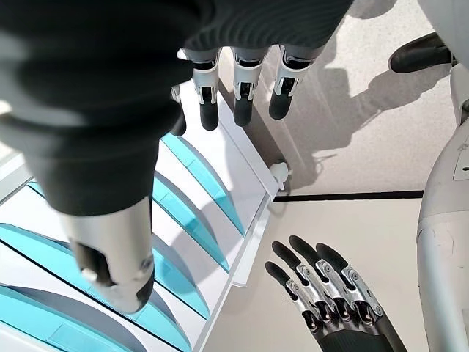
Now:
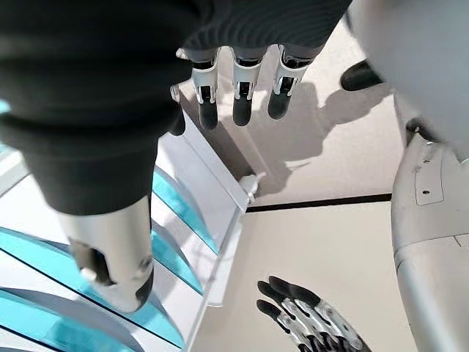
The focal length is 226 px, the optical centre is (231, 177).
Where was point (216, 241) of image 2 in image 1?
[244, 225]
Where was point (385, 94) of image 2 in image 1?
[440, 78]
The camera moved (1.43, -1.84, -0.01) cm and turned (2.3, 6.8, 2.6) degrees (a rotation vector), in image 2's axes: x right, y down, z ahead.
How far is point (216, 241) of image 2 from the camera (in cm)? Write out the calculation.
Same point in image 1: (244, 225)
Lens distortion: small
Corrected for the turn = (244, 225) rotated by (-2.3, -6.8, -2.6) degrees = (220, 235)
Disparity in y = 235 − 241 = -6 px, too small to triangulate
Depth by eye ≈ 73.1 cm
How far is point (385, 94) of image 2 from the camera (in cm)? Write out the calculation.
Same point in image 1: (440, 78)
Lens distortion: small
Corrected for the turn = (440, 78) rotated by (-2.3, -6.8, -2.6) degrees = (388, 89)
Disparity in y = 89 − 94 = -5 px, too small to triangulate
Depth by eye ≈ 68.2 cm
